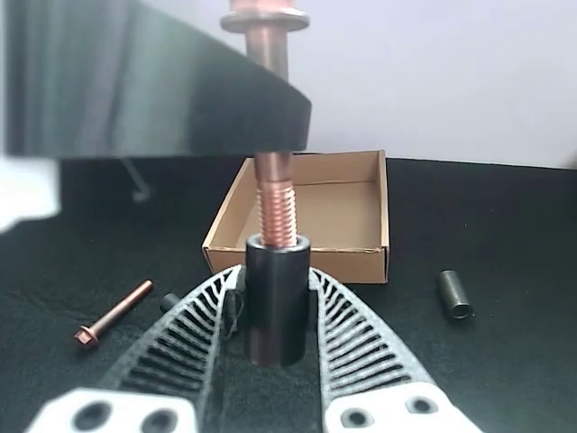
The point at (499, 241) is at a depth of 36.8 cm.
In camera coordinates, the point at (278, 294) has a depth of 11.7 cm.
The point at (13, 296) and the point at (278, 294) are 44.8 cm apart.
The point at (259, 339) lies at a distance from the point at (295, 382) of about 19.3 cm.
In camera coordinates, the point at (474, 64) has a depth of 40.9 cm.
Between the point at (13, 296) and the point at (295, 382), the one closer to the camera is the point at (295, 382).
